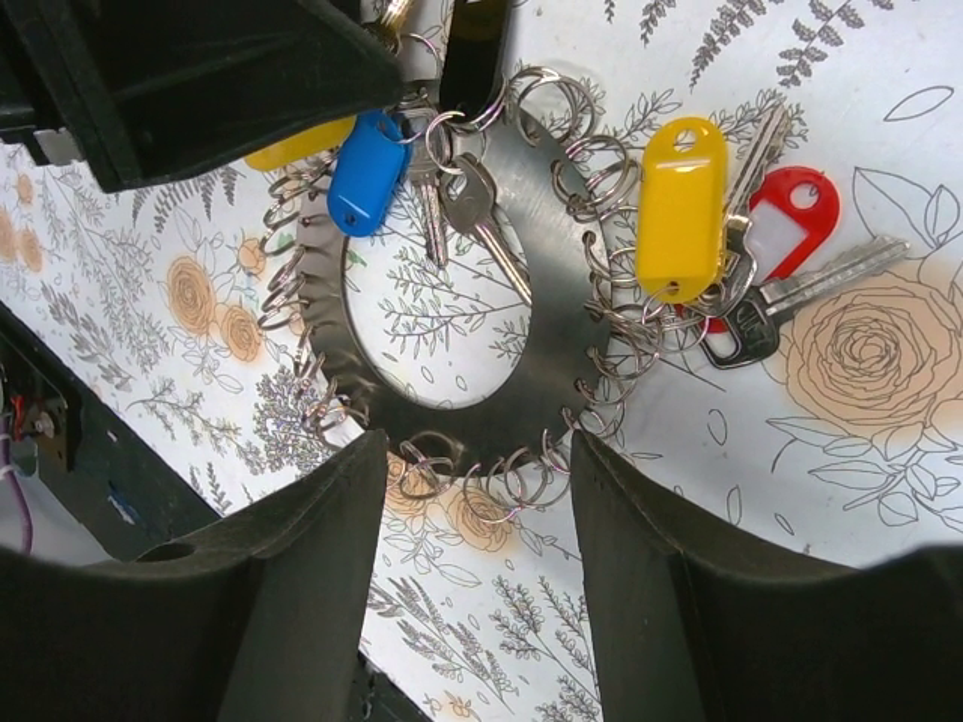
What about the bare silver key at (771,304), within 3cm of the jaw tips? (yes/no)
no
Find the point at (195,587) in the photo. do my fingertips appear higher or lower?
higher
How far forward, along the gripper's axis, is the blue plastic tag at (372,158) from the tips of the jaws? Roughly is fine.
10cm
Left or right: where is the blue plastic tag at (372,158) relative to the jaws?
left
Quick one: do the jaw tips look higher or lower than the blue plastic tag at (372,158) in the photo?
lower
